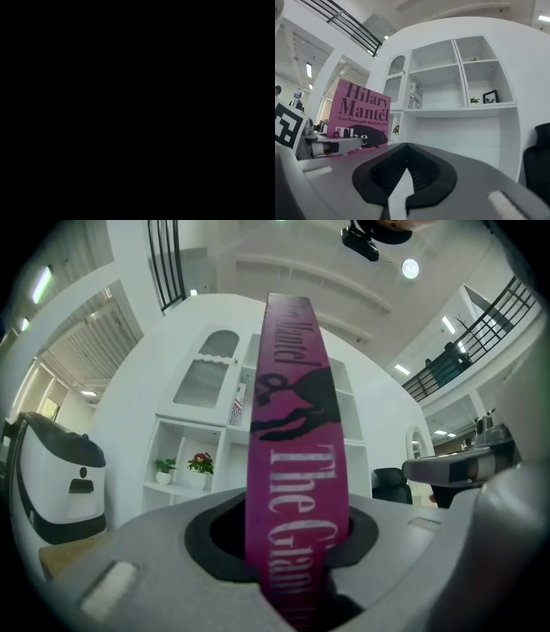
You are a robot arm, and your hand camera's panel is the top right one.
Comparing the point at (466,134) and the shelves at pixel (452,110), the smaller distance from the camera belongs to the shelves at pixel (452,110).
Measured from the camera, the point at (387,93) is 709 millimeters away.
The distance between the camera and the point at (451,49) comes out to 673 millimeters.
